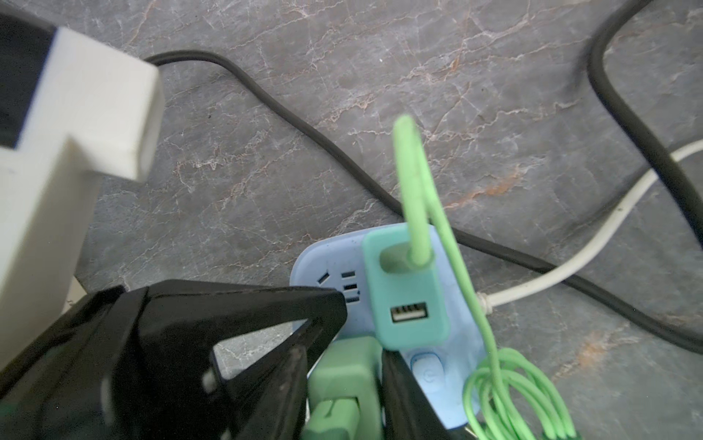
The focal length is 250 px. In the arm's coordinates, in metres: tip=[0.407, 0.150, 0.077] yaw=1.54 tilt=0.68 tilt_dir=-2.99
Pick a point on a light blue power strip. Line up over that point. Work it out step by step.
Light blue power strip: pixel (328, 264)
Where the gripper would land: (345, 359)
Error right in the image ≈ -0.015 m
Error up in the image ≈ 0.035 m
Image right, in the arm's axes = (cos(yaw), sin(yaw)) = (cos(1.54), sin(1.54)) = (0.031, 1.000)
Image up, in the arm's axes = (-sin(yaw), cos(yaw)) = (-1.000, 0.031)
Move = error right × image right + error up × image up = -0.015 × (0.031, 1.000) + 0.035 × (-1.000, 0.031) = (-0.035, -0.014) m
New position = tip + move = (0.407, 0.150) + (-0.035, -0.014) = (0.372, 0.136) m
Distance to move = √((-0.035)² + (-0.014)²) = 0.038 m
Lined up before the move (within 0.02 m)? 0.038 ≥ 0.02, so no
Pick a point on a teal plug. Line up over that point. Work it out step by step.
Teal plug: pixel (411, 319)
Where the gripper would land: (345, 359)
Error right in the image ≈ 0.025 m
Error up in the image ≈ 0.016 m
Image right, in the arm's axes = (cos(yaw), sin(yaw)) = (cos(1.54), sin(1.54)) = (0.031, 1.000)
Image up, in the arm's axes = (-sin(yaw), cos(yaw)) = (-1.000, 0.031)
Move = error right × image right + error up × image up = 0.025 × (0.031, 1.000) + 0.016 × (-1.000, 0.031) = (-0.015, 0.025) m
New position = tip + move = (0.407, 0.150) + (-0.015, 0.025) = (0.392, 0.175) m
Distance to move = √((-0.015)² + 0.025²) = 0.029 m
Lined up before the move (within 0.02 m)? 0.029 ≥ 0.02, so no
